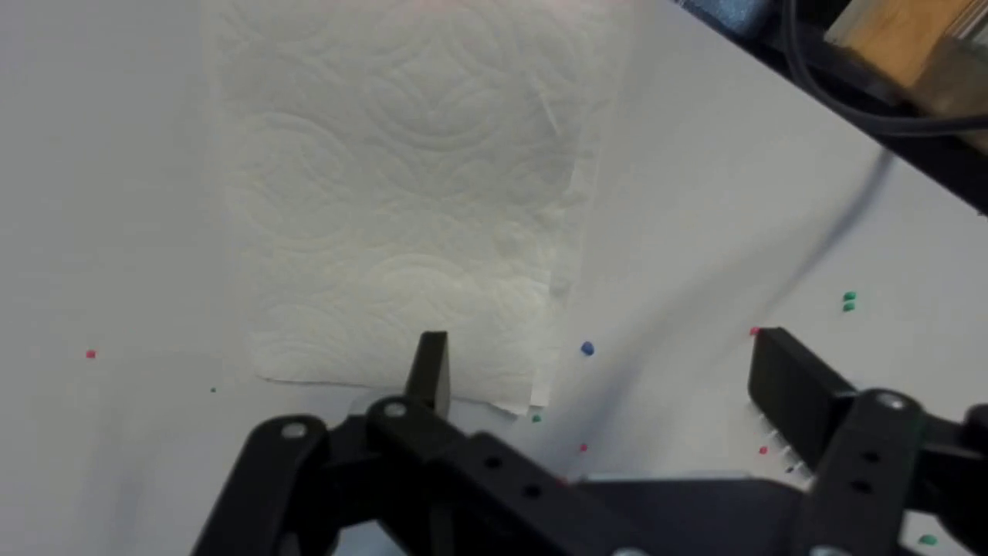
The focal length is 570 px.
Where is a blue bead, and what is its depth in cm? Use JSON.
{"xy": [588, 349], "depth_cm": 26.3}
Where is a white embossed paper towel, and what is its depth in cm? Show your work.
Pixel: (416, 194)
Endpoints: (228, 208), (581, 208)
Span in pixels = 581 - 228 = 353 px
Physical span ~ 14.7 cm
Depth = focal length * physical span / span in pixels = 570 * 14.7 / 353 = 23.7 cm
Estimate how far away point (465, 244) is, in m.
0.240
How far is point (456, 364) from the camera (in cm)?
27.2
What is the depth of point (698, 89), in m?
0.206
